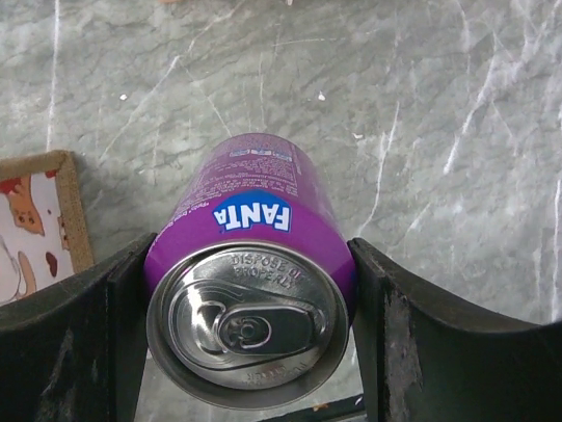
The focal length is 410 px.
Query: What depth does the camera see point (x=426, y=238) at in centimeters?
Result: 28.5 centimetres.
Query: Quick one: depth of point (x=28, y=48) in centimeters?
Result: 26.6 centimetres.
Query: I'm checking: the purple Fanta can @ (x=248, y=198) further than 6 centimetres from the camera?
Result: Yep.
